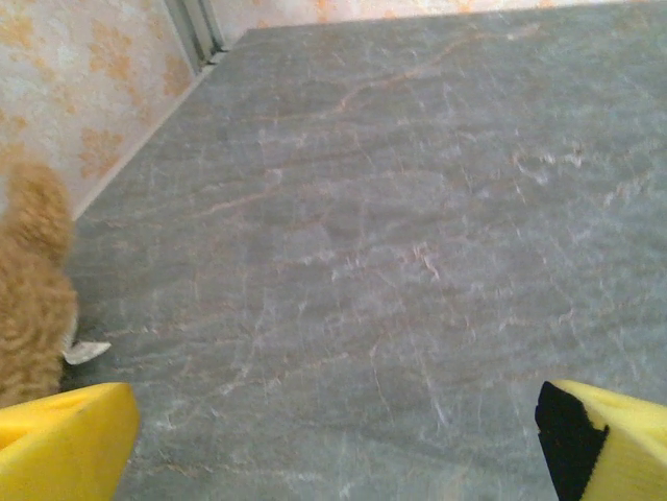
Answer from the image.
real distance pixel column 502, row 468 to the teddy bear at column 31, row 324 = 181 millimeters
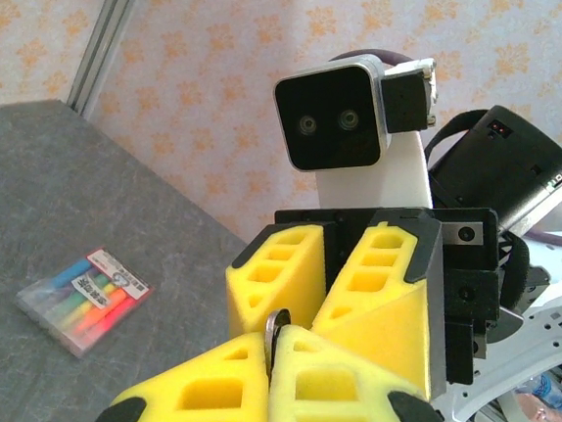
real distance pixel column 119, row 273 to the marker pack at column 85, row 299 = 65 millimeters
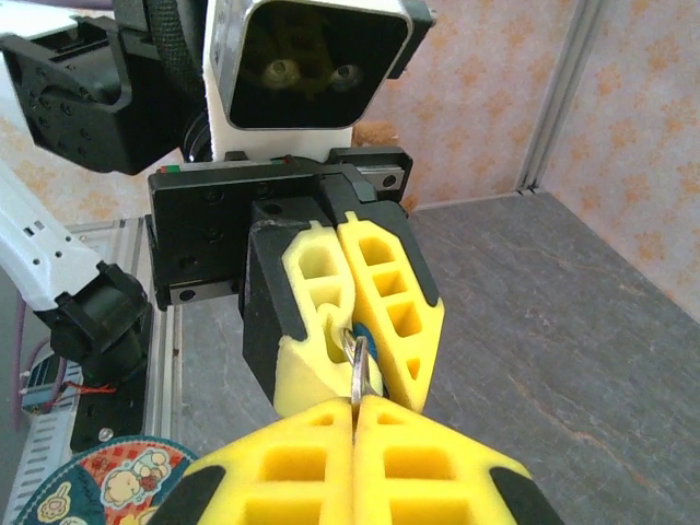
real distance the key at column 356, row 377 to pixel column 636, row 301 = 689 millimeters
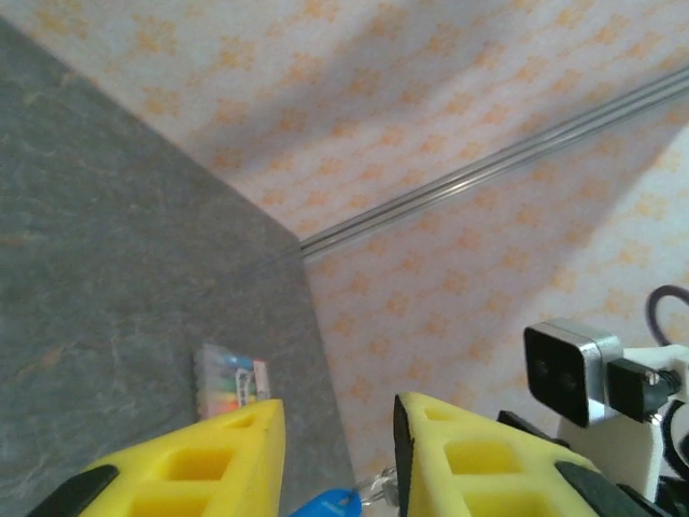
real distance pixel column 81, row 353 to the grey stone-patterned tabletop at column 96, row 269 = 86 millimeters
